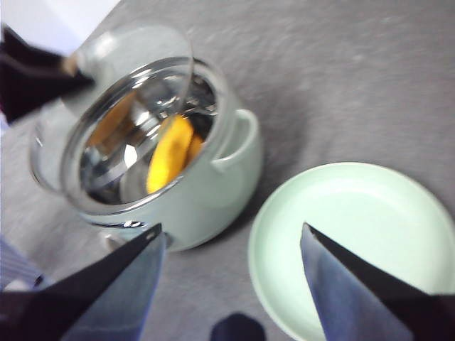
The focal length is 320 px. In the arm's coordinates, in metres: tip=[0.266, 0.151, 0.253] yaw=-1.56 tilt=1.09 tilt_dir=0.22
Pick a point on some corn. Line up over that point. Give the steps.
Corn: pixel (170, 153)
Where the gripper would land: below the image
Gap right in the image ≈ -0.146 m
Gap up in the image ≈ 0.217 m
Image right, in the arm's axes = (cos(yaw), sin(yaw)) = (cos(-1.56), sin(-1.56)) = (0.011, -1.000)
Image up, in the arm's axes = (-sin(yaw), cos(yaw)) = (1.000, 0.011)
Move = gap right * image right + gap up * image up = -0.146 * (0.011, -1.000) + 0.217 * (1.000, 0.011) = (0.215, 0.148) m
Target = tip + move = (0.266, 0.151) + (0.215, 0.148) = (0.481, 0.299) m
Distance to move = sqrt(0.215^2 + 0.148^2) = 0.261 m
Lined up before moving (within 0.02 m)? 0.261 >= 0.02, so no
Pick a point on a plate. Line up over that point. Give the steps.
Plate: pixel (355, 241)
Where the gripper would land: below the image
Gap right in the image ≈ 0.054 m
Gap up in the image ≈ 0.092 m
Image right, in the arm's axes = (cos(yaw), sin(yaw)) = (cos(-1.56), sin(-1.56)) = (0.011, -1.000)
Image up, in the arm's axes = (-sin(yaw), cos(yaw)) = (1.000, 0.011)
Move = gap right * image right + gap up * image up = 0.054 * (0.011, -1.000) + 0.092 * (1.000, 0.011) = (0.093, -0.053) m
Target = tip + move = (0.266, 0.151) + (0.093, -0.053) = (0.359, 0.098) m
Distance to move = sqrt(0.093^2 + (-0.053)^2) = 0.107 m
Lined up before moving (within 0.02 m)? 0.107 >= 0.02, so no
